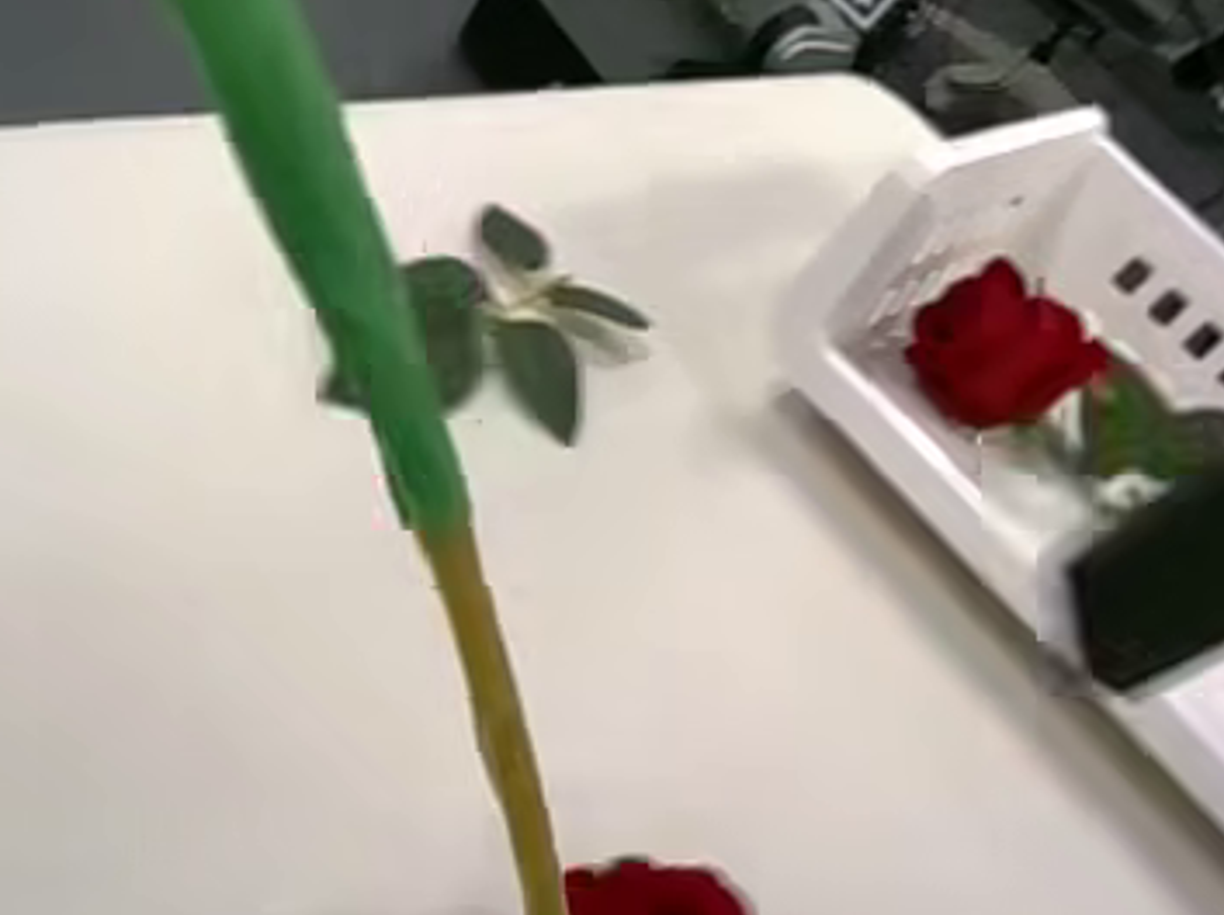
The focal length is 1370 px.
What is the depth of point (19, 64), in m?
1.746
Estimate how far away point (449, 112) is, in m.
0.631
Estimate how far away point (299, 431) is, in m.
0.440
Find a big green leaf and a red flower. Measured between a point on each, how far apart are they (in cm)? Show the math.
Big green leaf: at (532, 358), depth: about 52.2 cm
Red flower: at (976, 351), depth: about 61.9 cm
Difference across the image: about 19.8 cm
Depth difference = 61.9 - 52.2 = 9.7 cm
Straight-line distance = sqrt(difference across the image^2 + depth difference^2) = sqrt(19.8^2 + 9.7^2) = 22.0 cm
